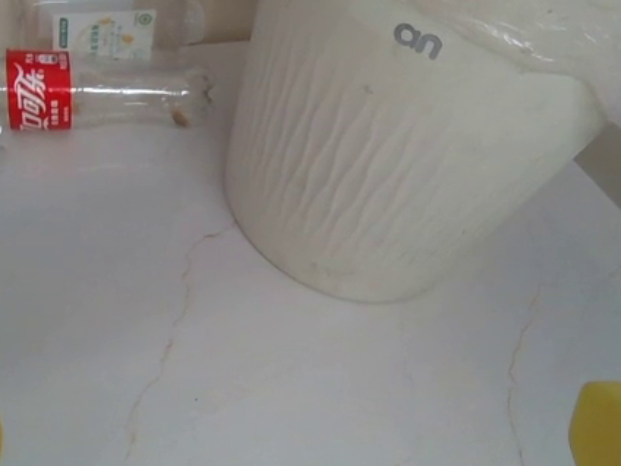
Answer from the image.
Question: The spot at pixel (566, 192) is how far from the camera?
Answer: I'd say 25 inches.

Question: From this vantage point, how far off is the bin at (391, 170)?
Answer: Roughly 13 inches from the viewpoint.

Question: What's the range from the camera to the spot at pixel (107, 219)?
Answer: I'd say 17 inches.

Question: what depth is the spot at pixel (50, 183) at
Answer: Maybe 17 inches.

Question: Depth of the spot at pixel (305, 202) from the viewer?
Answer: That's 15 inches.

